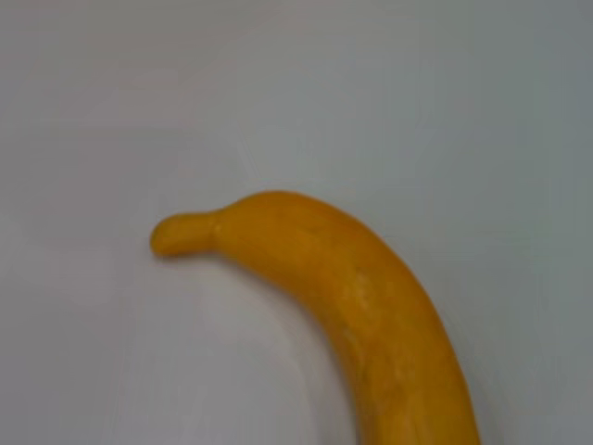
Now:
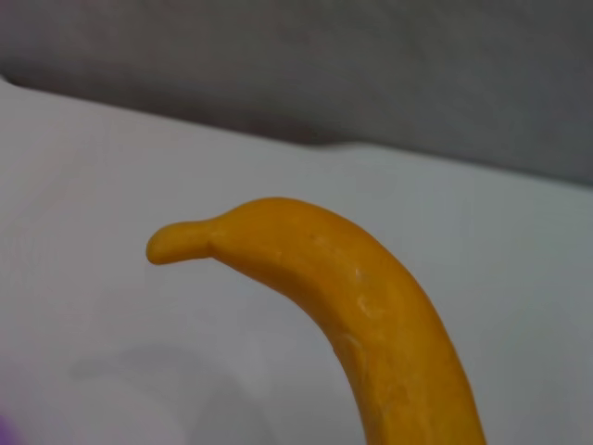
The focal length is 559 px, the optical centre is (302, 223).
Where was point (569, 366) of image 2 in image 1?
[440, 124]
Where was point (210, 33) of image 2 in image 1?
out of view
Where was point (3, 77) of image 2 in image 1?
out of view
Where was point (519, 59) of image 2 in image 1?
out of view
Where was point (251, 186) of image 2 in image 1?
out of view
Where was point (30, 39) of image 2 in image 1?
out of view
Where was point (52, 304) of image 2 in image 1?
out of view
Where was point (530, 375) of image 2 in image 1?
[395, 136]
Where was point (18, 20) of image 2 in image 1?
out of view
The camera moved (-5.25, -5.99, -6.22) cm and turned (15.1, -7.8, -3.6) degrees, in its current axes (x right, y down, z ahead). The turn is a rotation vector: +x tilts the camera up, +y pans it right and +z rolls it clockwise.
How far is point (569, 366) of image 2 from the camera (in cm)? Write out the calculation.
In image 1: (440, 124)
Lens distortion: small
Without the rotation = (440, 124) rotated by (-15.1, 7.8, 3.6) degrees = (524, 283)
Parallax in y = 283 - 366 = -83 px
Pixels from centre = 283 - 223 = 60 px
Depth = (focal length · move down - pixels from centre · move ahead) / parallax = (559 · (-5.99) - 60 · (-6.22)) / (-83) = (-3348.41 - (-373.2)) / (-83) = -2975.21 / (-83) = 35.8 cm
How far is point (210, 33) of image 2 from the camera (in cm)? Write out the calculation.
In image 1: out of view, so can't triangulate
Depth ≈ 49.3 cm
